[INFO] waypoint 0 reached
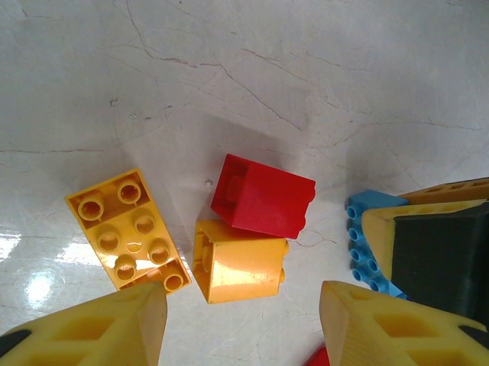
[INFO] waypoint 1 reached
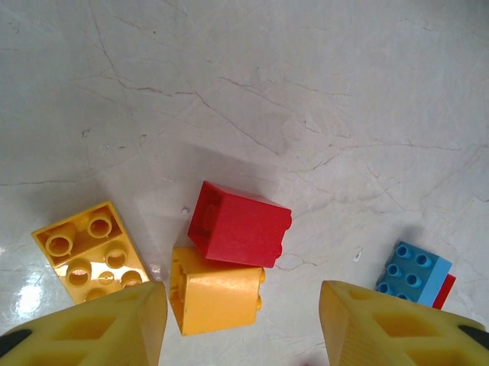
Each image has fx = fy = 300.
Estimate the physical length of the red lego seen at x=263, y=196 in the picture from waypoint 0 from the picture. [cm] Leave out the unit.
4.8
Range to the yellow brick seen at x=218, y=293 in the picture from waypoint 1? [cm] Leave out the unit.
14.1
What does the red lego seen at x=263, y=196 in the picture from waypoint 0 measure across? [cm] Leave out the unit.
3.2
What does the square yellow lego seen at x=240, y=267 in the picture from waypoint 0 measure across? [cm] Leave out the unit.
4.8
